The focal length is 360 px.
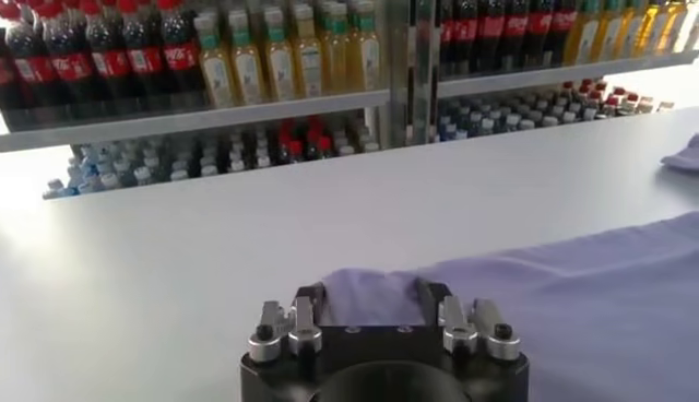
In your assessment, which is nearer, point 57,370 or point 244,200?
point 57,370

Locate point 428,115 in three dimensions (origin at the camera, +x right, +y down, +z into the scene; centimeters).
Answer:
(18.8, -21.7, 85.6)

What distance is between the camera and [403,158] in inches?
15.48

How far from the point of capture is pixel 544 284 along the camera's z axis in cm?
23.7

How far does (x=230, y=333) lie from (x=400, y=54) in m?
0.769

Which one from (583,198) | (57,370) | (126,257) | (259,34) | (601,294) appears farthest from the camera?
(259,34)

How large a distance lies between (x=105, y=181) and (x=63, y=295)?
744 mm

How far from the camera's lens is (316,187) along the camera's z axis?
0.354 meters

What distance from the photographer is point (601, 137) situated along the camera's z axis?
1.381ft

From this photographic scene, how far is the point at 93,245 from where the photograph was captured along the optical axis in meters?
0.294

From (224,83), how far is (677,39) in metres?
1.278

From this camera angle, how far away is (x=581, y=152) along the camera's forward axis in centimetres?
39.2

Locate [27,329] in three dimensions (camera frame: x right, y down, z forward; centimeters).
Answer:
(-20.3, 7.7, 22.5)

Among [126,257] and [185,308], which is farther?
[126,257]

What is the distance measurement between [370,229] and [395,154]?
0.137m

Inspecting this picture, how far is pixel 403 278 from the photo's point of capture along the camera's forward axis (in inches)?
10.21

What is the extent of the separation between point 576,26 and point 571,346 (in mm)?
1071

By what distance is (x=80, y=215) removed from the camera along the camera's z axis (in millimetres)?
329

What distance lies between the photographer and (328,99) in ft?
2.857

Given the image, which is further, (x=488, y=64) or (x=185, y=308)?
(x=488, y=64)

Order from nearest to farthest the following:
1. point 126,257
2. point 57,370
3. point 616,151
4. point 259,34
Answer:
point 57,370 → point 126,257 → point 616,151 → point 259,34

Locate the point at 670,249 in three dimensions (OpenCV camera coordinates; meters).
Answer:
(0.234, 0.031, 0.261)
